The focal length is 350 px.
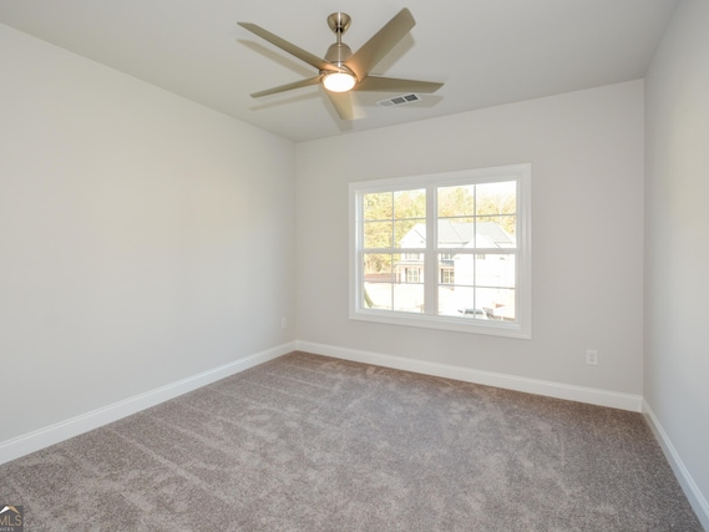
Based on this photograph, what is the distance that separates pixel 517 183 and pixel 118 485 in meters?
3.86

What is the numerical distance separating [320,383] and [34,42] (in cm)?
347

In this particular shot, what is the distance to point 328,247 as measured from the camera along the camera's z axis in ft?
14.6

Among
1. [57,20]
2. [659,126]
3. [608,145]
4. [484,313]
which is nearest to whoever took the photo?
[57,20]

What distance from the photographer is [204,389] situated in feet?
11.0

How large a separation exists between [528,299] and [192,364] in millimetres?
3293

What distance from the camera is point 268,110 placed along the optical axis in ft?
11.5

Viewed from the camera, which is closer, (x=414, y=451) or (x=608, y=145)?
(x=414, y=451)

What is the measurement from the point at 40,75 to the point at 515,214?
3959 mm

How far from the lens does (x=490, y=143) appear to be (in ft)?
11.5

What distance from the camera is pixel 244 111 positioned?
3542 mm

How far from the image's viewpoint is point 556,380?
10.7ft

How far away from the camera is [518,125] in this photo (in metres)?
3.37

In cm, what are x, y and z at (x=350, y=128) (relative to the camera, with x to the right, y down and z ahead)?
(-5, -160, 407)

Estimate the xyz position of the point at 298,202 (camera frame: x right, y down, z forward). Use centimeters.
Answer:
(-76, -85, 465)

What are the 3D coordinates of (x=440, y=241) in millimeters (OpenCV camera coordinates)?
(934, -272, 3846)

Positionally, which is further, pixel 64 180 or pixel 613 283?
pixel 613 283

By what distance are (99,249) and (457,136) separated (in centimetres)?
343

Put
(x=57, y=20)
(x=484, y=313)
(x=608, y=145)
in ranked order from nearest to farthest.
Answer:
(x=57, y=20) → (x=608, y=145) → (x=484, y=313)

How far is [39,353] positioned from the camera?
7.57 ft

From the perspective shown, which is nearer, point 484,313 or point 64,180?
point 64,180

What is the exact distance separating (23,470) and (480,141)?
4392mm

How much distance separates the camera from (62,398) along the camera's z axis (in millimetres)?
2424
